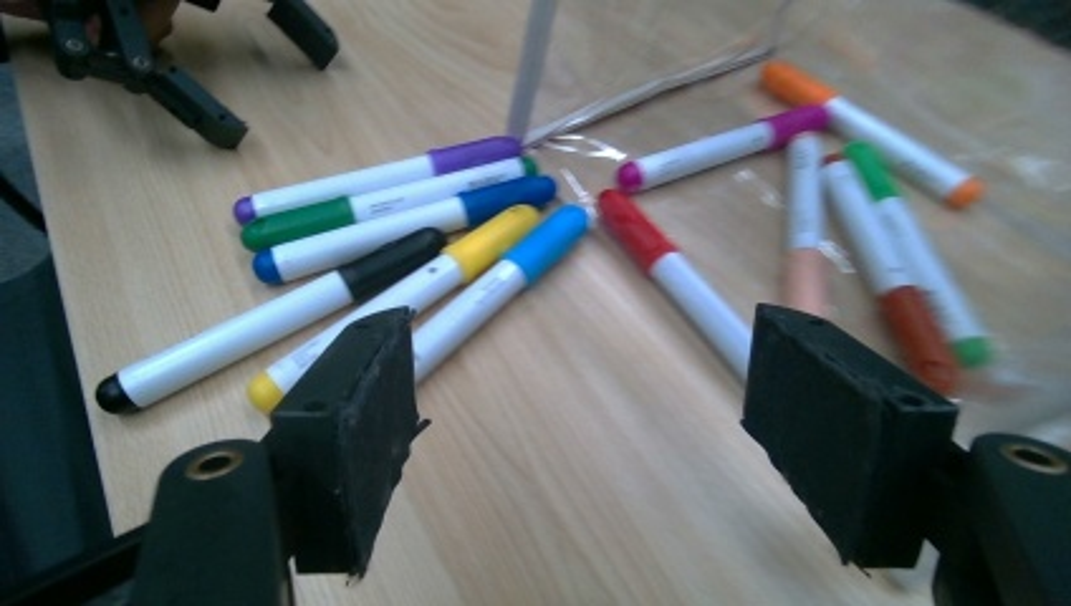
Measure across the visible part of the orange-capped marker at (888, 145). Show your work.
Actual size ≈ 13.2 cm
Edges: (763, 67), (976, 199)
Size in pixels = sqrt((976 - 763)^2 + (199 - 67)^2) = 251 px
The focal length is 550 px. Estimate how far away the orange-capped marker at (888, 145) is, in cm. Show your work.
Depth = focal length * actual size / size in pixels = 550 * 13.2 / 251 = 28.9 cm
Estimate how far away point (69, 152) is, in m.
0.270
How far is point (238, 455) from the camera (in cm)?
6.5
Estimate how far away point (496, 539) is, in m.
0.176
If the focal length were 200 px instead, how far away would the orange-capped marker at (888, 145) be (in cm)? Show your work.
Depth = focal length * actual size / size in pixels = 200 * 13.2 / 251 = 10.5 cm
